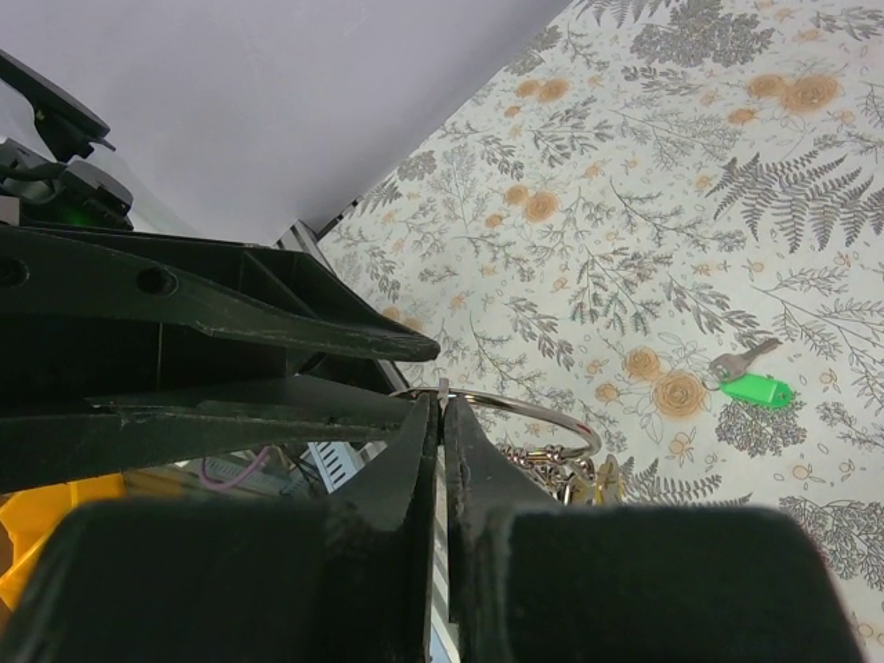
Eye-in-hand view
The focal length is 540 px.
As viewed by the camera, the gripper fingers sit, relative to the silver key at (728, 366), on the left.
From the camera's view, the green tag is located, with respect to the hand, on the right.
